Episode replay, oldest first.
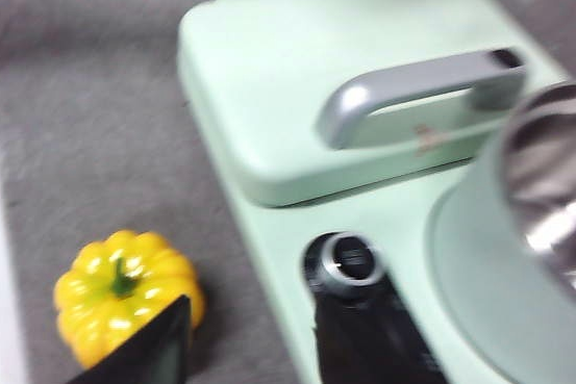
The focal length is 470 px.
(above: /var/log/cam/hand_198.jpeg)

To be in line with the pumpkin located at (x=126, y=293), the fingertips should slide 7 centimetres to the left.
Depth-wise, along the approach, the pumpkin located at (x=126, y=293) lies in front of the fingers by 12 centimetres.
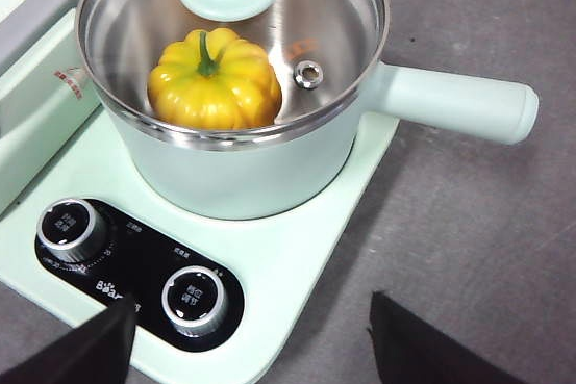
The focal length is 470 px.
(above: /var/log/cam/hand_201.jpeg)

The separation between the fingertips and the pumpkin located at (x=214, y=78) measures 18 centimetres.
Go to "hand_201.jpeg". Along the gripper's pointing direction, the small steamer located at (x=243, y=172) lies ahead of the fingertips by 12 centimetres.
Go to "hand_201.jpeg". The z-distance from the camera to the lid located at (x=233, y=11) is 21 centimetres.
